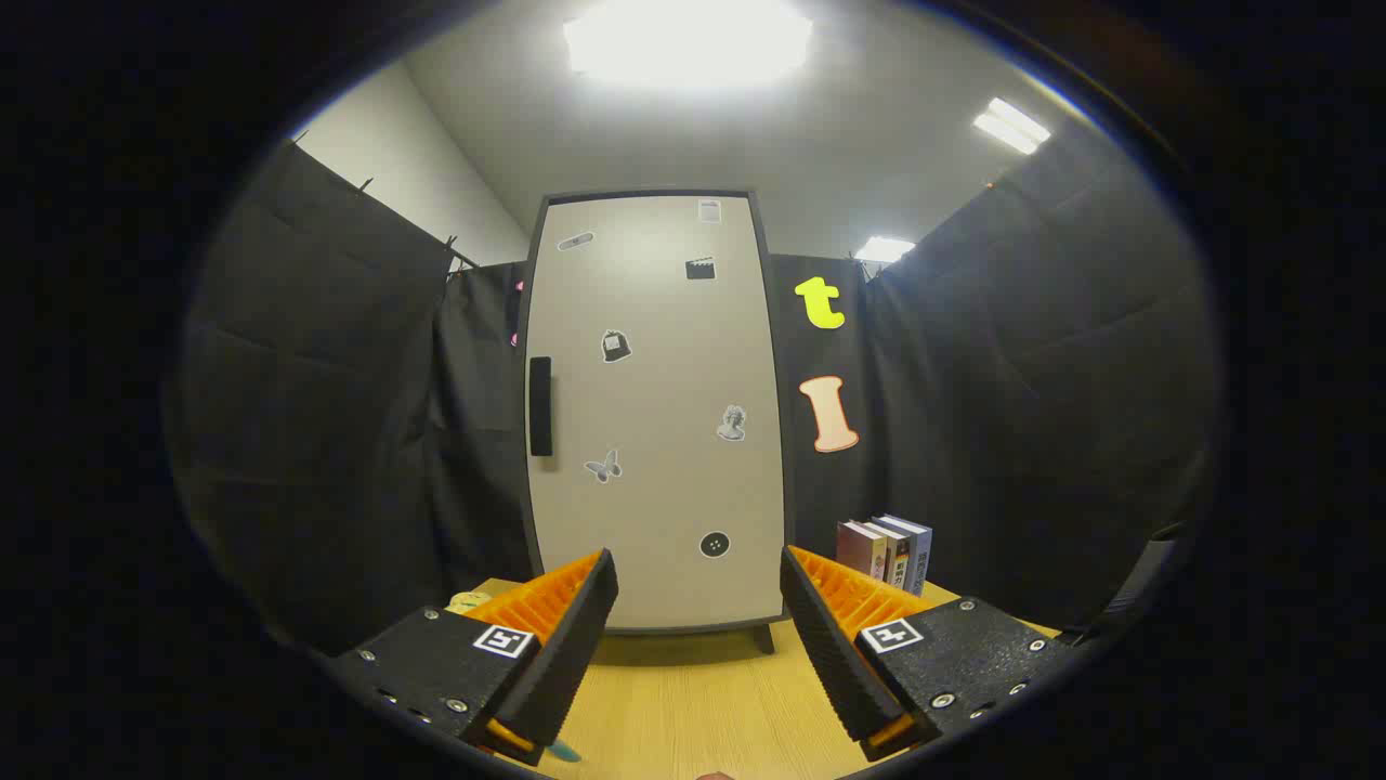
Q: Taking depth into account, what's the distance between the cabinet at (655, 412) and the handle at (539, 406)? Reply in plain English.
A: ~15.4cm
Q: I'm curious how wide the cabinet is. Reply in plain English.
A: About 34.1cm.
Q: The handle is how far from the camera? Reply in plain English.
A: That's 43.0cm.
